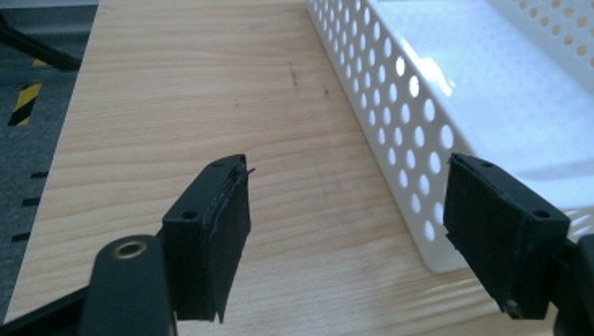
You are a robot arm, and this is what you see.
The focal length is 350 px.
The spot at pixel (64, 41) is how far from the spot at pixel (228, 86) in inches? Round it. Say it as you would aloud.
forty-nine inches
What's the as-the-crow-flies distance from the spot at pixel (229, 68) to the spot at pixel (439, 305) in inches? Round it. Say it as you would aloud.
eight inches
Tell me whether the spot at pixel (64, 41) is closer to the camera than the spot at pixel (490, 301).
no
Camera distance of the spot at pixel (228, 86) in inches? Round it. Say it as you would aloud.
ten inches
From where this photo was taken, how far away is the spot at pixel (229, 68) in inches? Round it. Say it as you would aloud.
ten inches
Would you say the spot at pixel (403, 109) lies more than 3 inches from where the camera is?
yes
